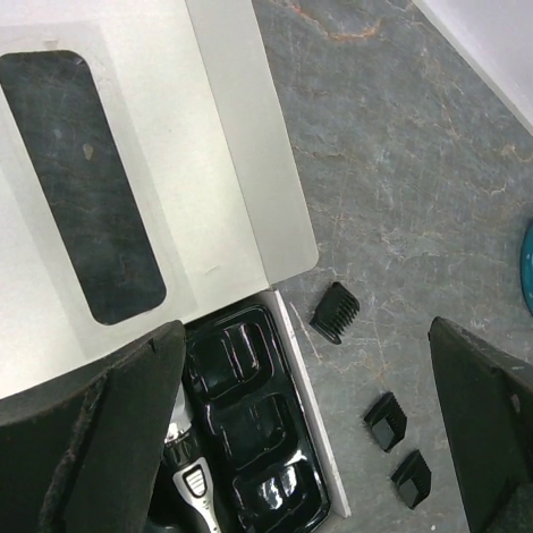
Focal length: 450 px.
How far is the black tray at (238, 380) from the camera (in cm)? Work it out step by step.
Actual size ≈ 7.4 cm
Edges: (208, 441), (302, 411)
Size in pixels = sqrt((302 - 208)^2 + (441 - 411)^2) = 99 px
Distance from the camera = focal length * actual size / size in pixels = 450 * 7.4 / 99 = 33.6 cm
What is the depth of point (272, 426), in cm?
34.3
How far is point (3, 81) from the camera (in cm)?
22.8
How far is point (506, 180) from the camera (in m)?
0.609
